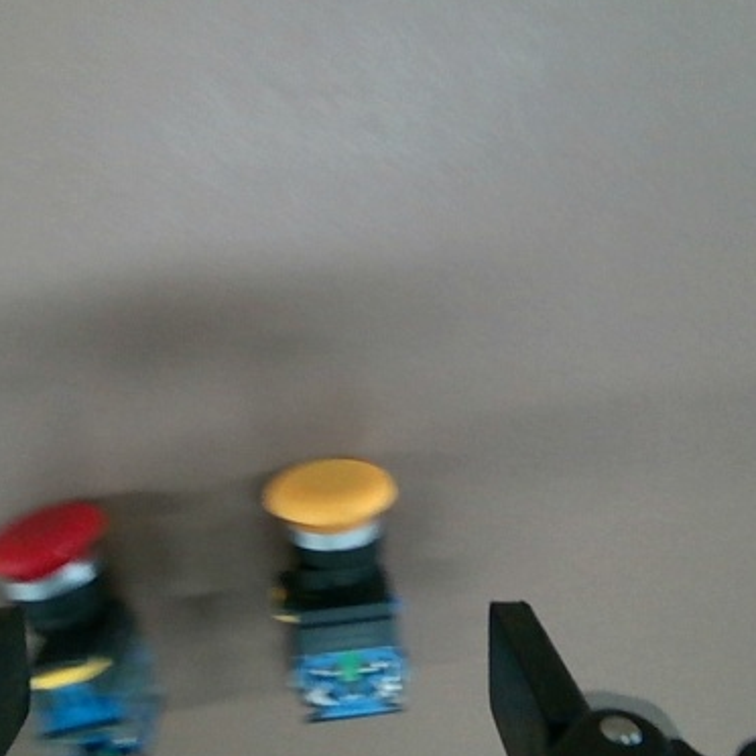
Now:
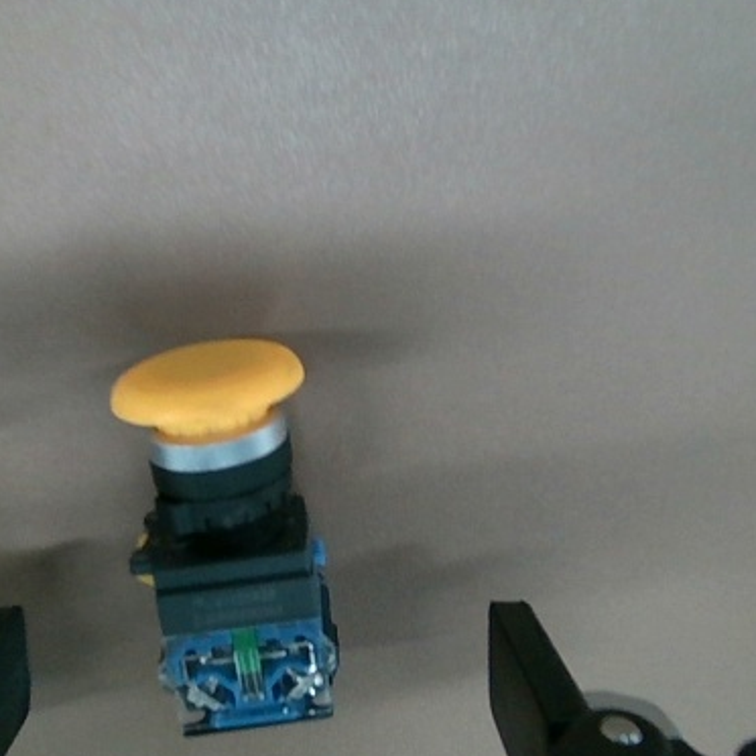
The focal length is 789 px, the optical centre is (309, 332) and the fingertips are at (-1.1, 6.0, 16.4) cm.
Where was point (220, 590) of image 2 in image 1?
[335, 626]
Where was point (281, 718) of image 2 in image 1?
[371, 711]
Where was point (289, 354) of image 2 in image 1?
[386, 475]
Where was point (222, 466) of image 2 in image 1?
[341, 548]
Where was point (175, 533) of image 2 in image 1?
[307, 589]
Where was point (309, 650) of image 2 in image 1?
[392, 667]
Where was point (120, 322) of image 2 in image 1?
[266, 445]
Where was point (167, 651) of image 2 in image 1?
[294, 666]
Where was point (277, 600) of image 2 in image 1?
[371, 633]
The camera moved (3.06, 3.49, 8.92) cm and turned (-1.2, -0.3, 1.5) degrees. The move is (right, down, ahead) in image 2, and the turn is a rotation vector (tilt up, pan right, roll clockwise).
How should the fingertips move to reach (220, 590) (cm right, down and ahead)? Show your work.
Match in image 1: (335, 626)
Lens distortion: small
With the camera's turn undone = (335, 626) rotated by (1.2, 0.3, -1.5) degrees = (346, 607)
Parallax in x = 346 - 220 = 126 px
Pixels from centre = 346 - 309 = 37 px
Depth = (focal length * move right - pixels from centre * move ahead) / parallax = (789 * 3.06 - 37 * 8.92) / 126 = (2414.34 - 330.04) / 126 = 2084.3 / 126 = 16.5 cm
Right of the camera = (x - centre x) * depth / focal length = (220 - 309) * 16.5 / 789 = -1.9 cm
Down from the camera = (y - centre y) * depth / focal length = (590 - 332) * 16.5 / 789 = 5.4 cm
From the fingertips = (right, down, depth) - fingertips = (-1.9, 5.4, 16.5) - (-1.1, 6.0, 16.4) = (-0.8, -0.6, 0.1) cm
If I closed now, would that point be between the fingertips? yes
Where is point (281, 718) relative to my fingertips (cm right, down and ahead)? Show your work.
Match in image 1: (371, 711)
Lens distortion: small
With the camera's turn undone = (371, 711) rotated by (1.2, 0.3, -1.5) degrees = (384, 689)
Parallax in x = 384 - 281 = 103 px
Pixels from centre = 384 - 309 = 75 px
Depth = (focal length * move right - pixels from centre * move ahead) / parallax = (789 * 3.06 - 75 * 8.92) / 103 = (2414.34 - 669) / 103 = 1745.34 / 103 = 16.9 cm
Right of the camera = (x - centre x) * depth / focal length = (281 - 309) * 16.9 / 789 = -0.6 cm
Down from the camera = (y - centre y) * depth / focal length = (718 - 332) * 16.9 / 789 = 8.3 cm
From the fingertips = (right, down, depth) - fingertips = (-0.6, 8.3, 16.9) - (-1.1, 6.0, 16.4) = (0.5, 2.3, 0.5) cm
If I closed now, would that point be between the fingertips? no
